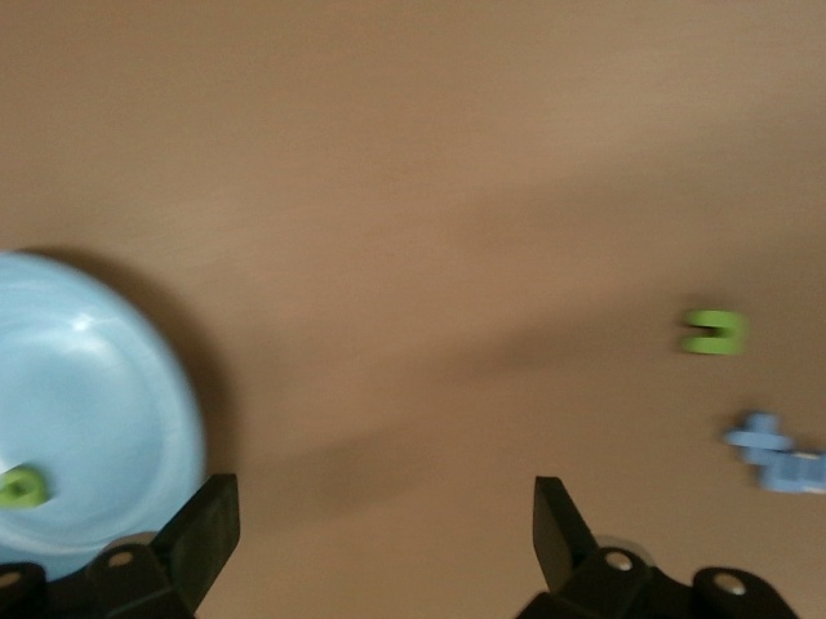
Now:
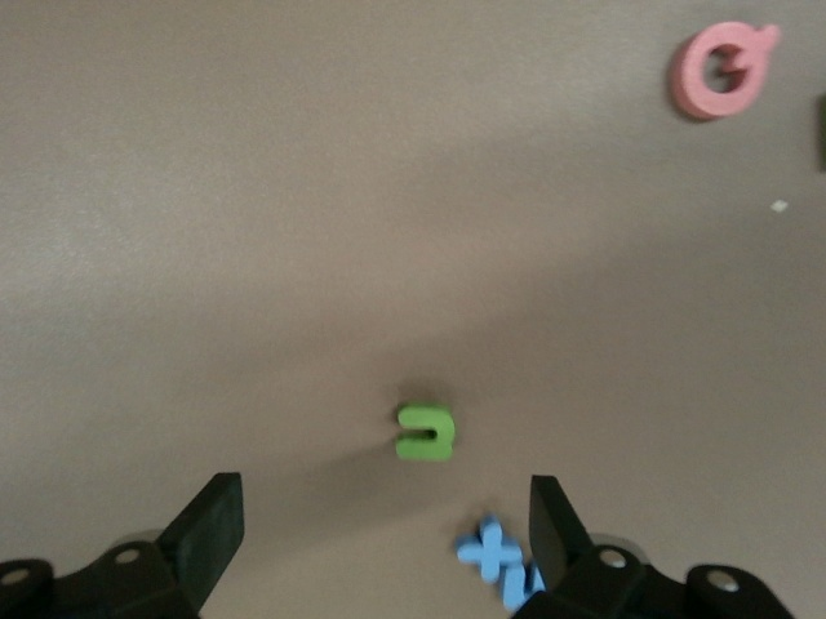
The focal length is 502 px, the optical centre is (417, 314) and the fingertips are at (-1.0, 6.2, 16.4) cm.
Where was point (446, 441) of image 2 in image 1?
[735, 337]
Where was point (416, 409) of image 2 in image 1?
[709, 311]
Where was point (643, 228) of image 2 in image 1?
out of view
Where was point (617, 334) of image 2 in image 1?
out of view
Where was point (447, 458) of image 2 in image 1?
[734, 352]
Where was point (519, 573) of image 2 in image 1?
[791, 459]
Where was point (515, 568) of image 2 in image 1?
[787, 454]
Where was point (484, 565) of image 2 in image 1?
[758, 449]
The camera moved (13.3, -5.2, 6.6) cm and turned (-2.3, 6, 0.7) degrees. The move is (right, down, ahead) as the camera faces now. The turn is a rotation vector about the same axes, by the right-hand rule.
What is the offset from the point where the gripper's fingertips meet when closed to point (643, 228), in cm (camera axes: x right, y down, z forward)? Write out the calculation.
Same point in image 1: out of view, so can't triangulate
Depth ≈ 20.6 cm
Right of the camera = (x - centre x) * depth / focal length = (643 - 417) * 20.6 / 502 = 9.3 cm
Down from the camera = (y - centre y) * depth / focal length = (228 - 314) * 20.6 / 502 = -3.5 cm
Offset = (right, down, depth) - fingertips = (9.3, -3.5, 20.6) - (-1.0, 6.2, 16.4) = (10.3, -9.7, 4.2) cm
Would closing now pinch that exact spot? no
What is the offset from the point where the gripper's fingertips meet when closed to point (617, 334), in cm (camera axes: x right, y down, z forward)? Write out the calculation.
Same point in image 1: out of view, so can't triangulate
Depth ≈ 21.6 cm
Right of the camera = (x - centre x) * depth / focal length = (617 - 417) * 21.6 / 502 = 8.6 cm
Down from the camera = (y - centre y) * depth / focal length = (334 - 314) * 21.6 / 502 = 0.9 cm
Offset = (right, down, depth) - fingertips = (8.6, 0.9, 21.6) - (-1.0, 6.2, 16.4) = (9.6, -5.3, 5.2) cm
Would closing now pinch that exact spot? no
